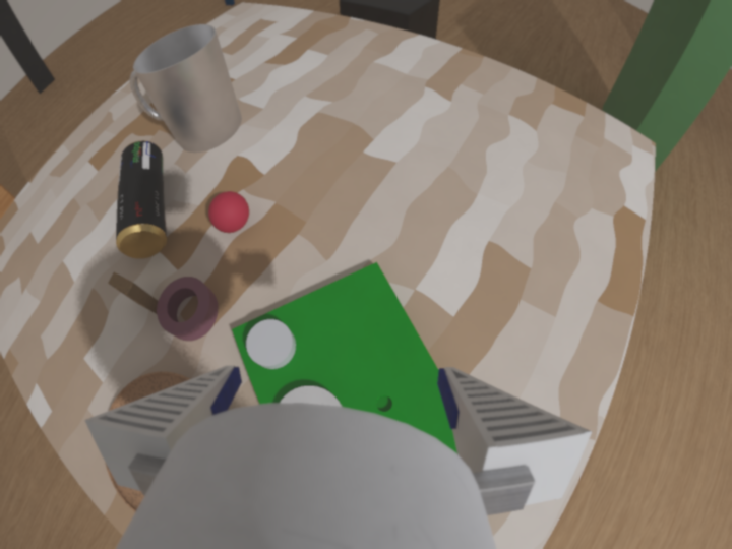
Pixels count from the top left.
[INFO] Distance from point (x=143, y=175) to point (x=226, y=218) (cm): 11.6
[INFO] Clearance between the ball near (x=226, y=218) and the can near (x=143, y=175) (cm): 4.8
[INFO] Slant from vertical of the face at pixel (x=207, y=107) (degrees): 2
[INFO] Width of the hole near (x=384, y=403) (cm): 1.2
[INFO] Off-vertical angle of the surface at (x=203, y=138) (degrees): 3
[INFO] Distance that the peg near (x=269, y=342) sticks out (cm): 1.2
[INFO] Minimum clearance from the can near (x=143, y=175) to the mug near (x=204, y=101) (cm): 2.3
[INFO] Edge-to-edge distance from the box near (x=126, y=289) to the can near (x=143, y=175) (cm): 3.5
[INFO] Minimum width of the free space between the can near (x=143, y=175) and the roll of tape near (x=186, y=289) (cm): 4.8
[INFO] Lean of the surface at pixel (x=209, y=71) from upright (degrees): 1
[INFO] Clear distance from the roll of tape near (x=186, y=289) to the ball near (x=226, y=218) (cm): 5.1
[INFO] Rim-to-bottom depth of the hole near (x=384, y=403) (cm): 0.5
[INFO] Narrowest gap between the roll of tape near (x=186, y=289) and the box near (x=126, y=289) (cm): 0.8
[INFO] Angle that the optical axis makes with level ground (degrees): 65
